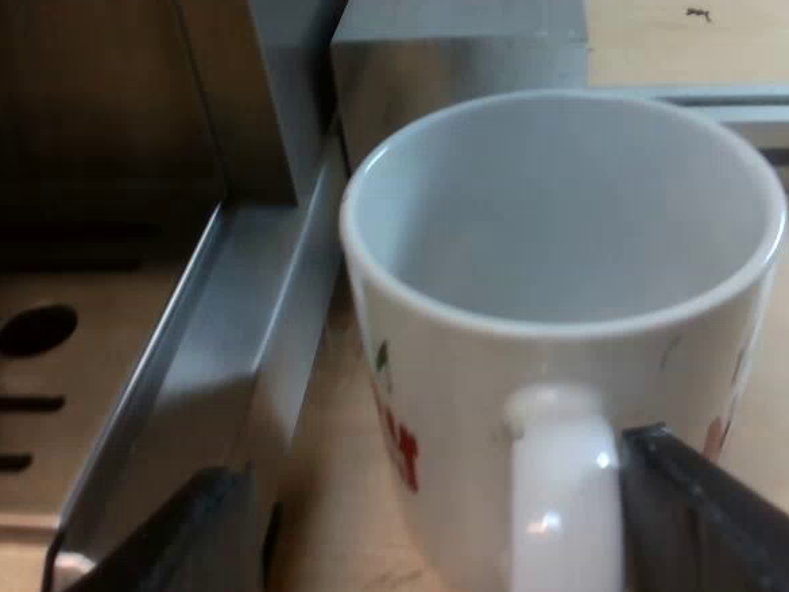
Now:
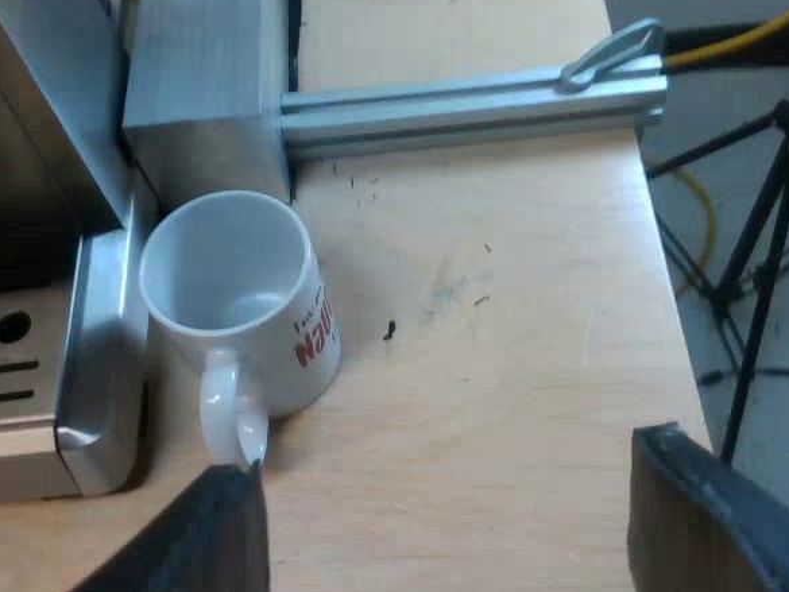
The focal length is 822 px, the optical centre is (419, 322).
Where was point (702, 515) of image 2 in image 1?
on the gripper
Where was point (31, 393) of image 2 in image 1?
[26, 462]
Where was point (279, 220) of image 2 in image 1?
[655, 153]
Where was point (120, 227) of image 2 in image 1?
[293, 203]
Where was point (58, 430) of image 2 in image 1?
[59, 561]
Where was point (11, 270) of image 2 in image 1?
[75, 242]
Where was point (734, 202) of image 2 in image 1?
out of view
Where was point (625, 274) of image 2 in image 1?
out of view
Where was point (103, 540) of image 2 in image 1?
out of view
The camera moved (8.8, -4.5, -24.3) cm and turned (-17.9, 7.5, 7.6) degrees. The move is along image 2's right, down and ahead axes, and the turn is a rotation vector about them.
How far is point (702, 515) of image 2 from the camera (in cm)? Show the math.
Same point in image 1: it moves with the camera, so can't triangulate
Depth ≈ 9.3 cm
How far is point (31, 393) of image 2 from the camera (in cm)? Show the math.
Same point in image 1: (26, 462)
Lens distortion: small
With the camera's turn undone = (26, 462) rotated by (17.9, -7.5, -7.6) degrees = (-103, 266)
Parallax in x = -103 − 31 = -134 px
Pixels from centre = -103 − 419 = -522 px
Depth = (focal length × move right − pixels from centre × move ahead) ÷ parallax = (822 × 8.8 − (-522) × (-24.3)) ÷ (-134) = (7233.6 − 12684.6) ÷ (-134) = -5451 ÷ (-134) = 40.7 cm
